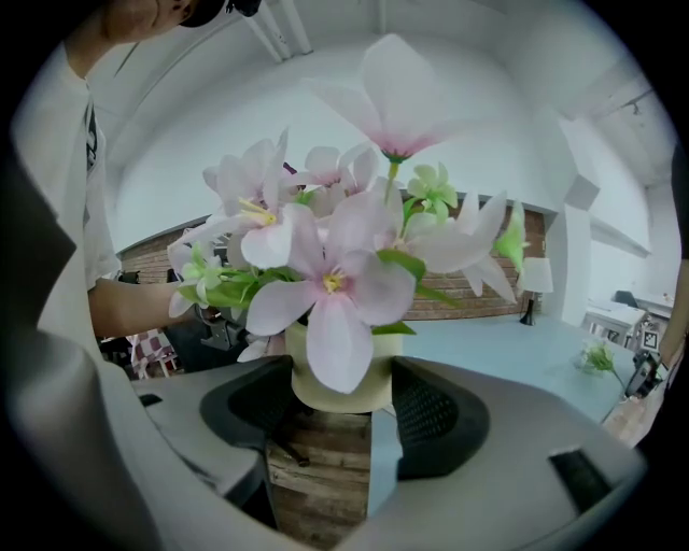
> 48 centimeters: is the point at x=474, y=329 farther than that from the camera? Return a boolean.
true
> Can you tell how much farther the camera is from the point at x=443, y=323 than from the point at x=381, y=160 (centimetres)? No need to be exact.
approximately 13 centimeters
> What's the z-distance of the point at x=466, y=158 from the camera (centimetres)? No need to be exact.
approximately 57 centimeters
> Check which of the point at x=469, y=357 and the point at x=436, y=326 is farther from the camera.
the point at x=436, y=326
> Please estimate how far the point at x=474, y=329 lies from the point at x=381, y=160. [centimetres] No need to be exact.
approximately 90 centimeters
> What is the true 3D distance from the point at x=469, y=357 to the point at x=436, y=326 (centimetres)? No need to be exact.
approximately 29 centimeters
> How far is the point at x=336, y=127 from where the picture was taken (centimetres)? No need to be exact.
approximately 64 centimeters
